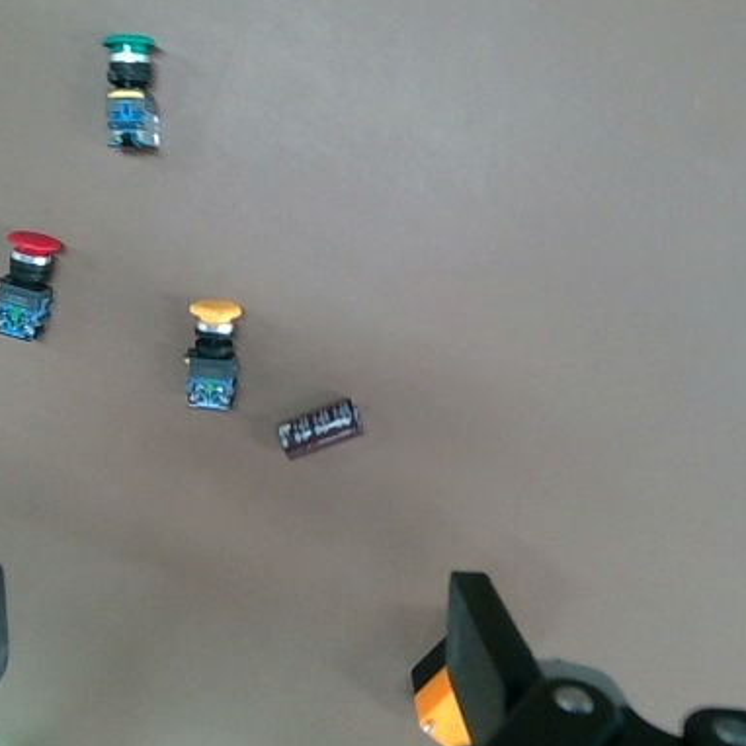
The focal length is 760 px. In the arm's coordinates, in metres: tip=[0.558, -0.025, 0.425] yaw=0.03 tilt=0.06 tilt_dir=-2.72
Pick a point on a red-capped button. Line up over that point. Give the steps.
Red-capped button: at (30, 243)
Going straight down, the gripper lands at: (294, 316)
Gap right in the picture ~ -0.194 m
Gap up in the picture ~ 0.061 m
Picture right, in the arm's axes = (cos(yaw), sin(yaw)) = (cos(0.03), sin(0.03)) = (1.000, 0.030)
Picture up, in the arm's axes = (-sin(yaw), cos(yaw)) = (-0.030, 1.000)
Move = gap right * picture right + gap up * picture up = -0.194 * (1.000, 0.030) + 0.061 * (-0.030, 1.000) = (-0.196, 0.055) m
New position = tip + move = (0.558, -0.025) + (-0.196, 0.055) = (0.362, 0.030) m
Length of the move = sqrt((-0.196)**2 + 0.055**2) = 0.204 m
Already lined up (within 0.02 m)? 0.204 >= 0.02, so no
